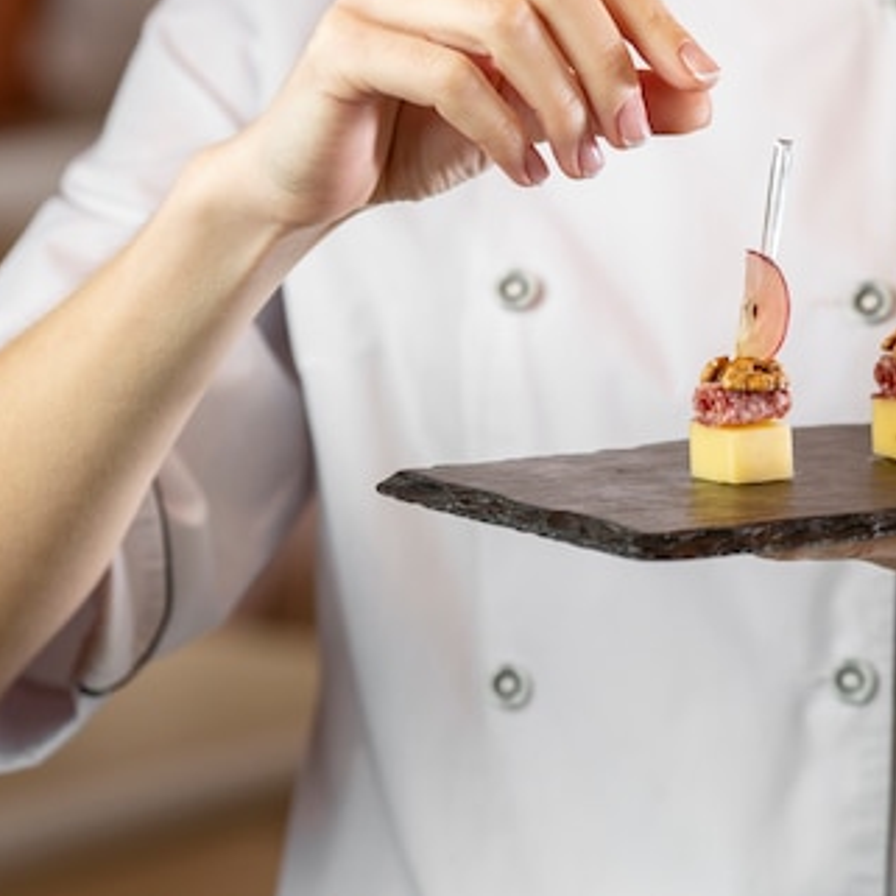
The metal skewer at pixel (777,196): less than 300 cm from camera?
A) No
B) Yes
B)
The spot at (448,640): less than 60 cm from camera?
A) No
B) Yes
A)
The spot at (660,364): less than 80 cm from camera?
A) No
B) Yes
A)
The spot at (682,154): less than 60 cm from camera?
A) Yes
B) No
B)
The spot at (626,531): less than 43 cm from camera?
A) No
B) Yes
A)
